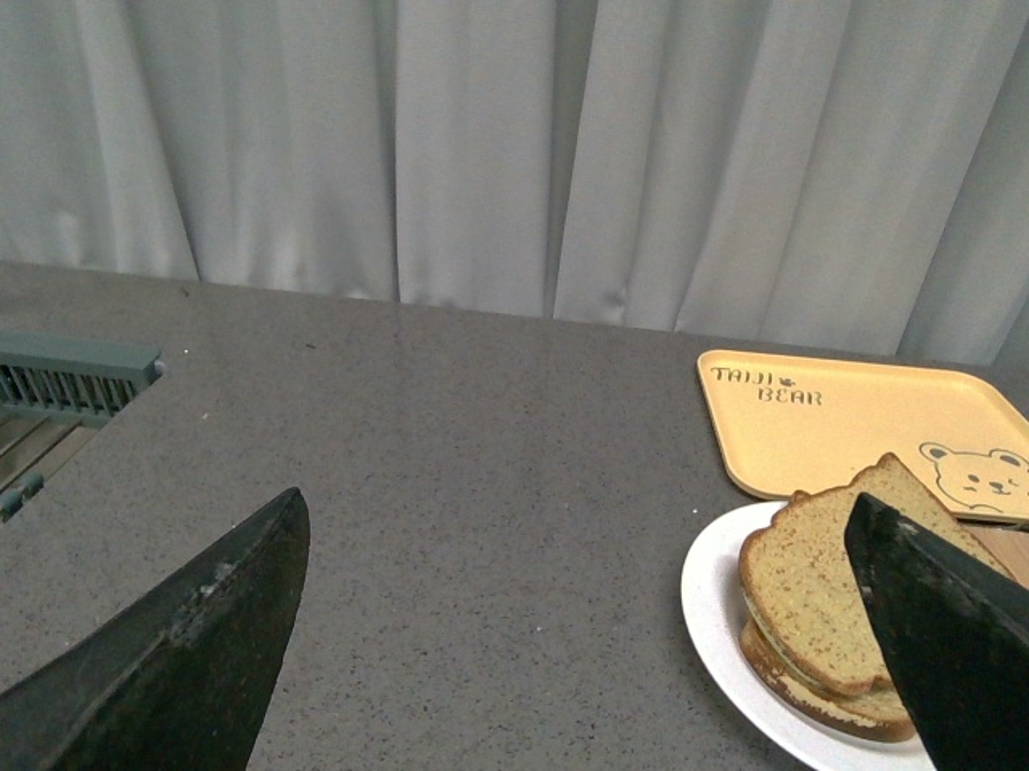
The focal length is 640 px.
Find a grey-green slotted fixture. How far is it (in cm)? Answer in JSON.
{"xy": [74, 376], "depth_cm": 64.5}
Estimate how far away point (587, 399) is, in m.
0.618
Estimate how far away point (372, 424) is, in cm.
56.6
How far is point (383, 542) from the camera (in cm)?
45.2
